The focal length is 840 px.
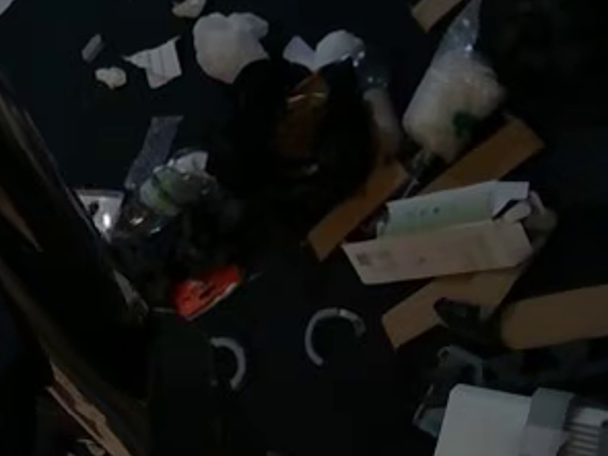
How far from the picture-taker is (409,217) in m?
0.789

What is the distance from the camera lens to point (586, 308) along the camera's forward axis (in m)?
0.719

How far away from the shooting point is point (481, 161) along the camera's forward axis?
0.805m

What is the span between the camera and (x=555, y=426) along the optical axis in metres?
0.612

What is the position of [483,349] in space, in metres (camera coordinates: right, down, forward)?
(0.150, 0.105, 0.747)

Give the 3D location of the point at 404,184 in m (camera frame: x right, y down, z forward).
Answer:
(0.094, -0.042, 0.834)

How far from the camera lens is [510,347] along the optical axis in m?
0.741

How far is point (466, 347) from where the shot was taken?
757 mm

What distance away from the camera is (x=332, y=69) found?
2.746 feet

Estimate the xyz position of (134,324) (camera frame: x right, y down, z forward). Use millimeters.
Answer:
(-21, 12, 101)

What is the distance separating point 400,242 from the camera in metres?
0.792

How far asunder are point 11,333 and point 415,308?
72.1 centimetres

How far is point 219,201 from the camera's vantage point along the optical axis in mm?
939
